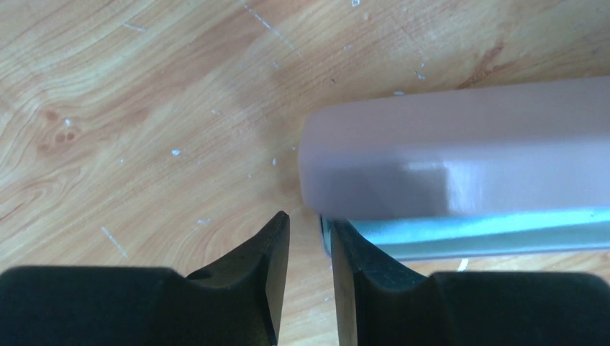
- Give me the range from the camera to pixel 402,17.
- 121 millimeters
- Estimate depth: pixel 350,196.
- 120 millimeters
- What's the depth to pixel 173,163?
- 152 millimeters
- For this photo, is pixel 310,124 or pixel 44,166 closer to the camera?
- pixel 310,124
